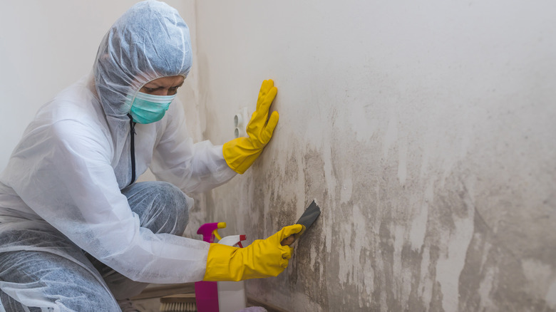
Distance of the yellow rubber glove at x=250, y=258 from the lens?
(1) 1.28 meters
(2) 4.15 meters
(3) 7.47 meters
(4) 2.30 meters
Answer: (1)
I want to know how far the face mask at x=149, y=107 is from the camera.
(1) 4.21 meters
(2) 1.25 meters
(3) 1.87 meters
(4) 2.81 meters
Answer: (2)
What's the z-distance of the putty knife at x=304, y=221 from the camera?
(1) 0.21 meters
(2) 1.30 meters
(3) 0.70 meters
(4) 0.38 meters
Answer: (2)
